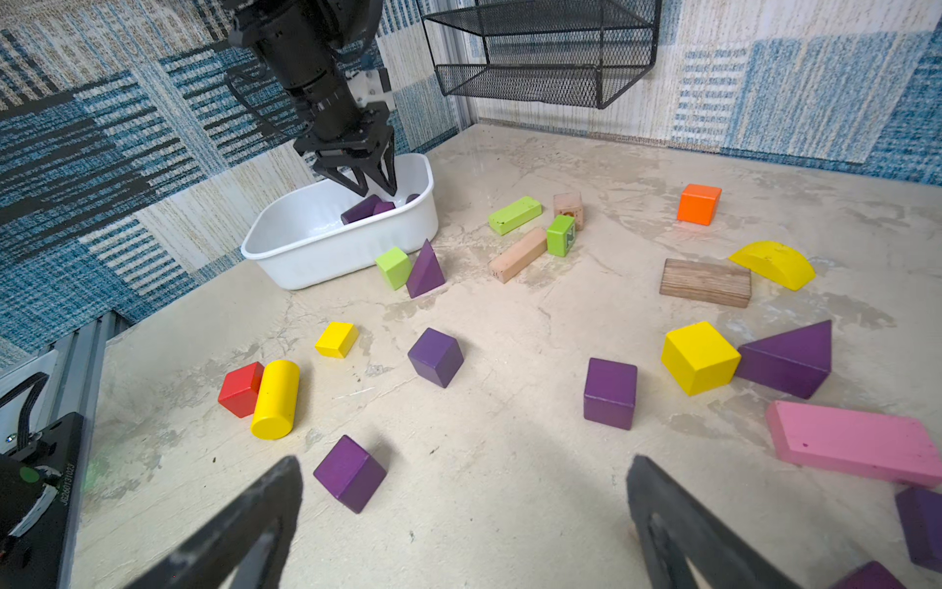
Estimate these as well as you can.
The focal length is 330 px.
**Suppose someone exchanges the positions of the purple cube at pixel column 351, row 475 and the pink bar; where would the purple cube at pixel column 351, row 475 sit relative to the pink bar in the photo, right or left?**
right

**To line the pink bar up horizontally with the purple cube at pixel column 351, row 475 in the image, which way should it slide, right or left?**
left

